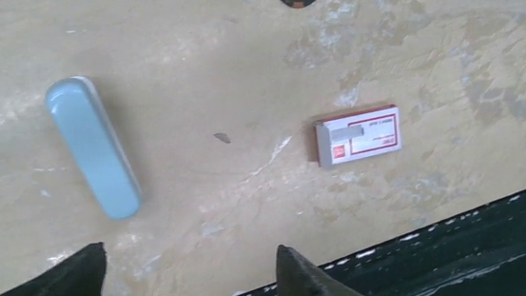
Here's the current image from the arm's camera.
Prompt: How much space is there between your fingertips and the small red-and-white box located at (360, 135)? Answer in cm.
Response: about 23.8 cm

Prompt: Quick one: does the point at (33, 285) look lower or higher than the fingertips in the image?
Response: lower

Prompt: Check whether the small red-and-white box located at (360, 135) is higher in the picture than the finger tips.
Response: yes

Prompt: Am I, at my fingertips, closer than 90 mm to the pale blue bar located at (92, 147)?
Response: no

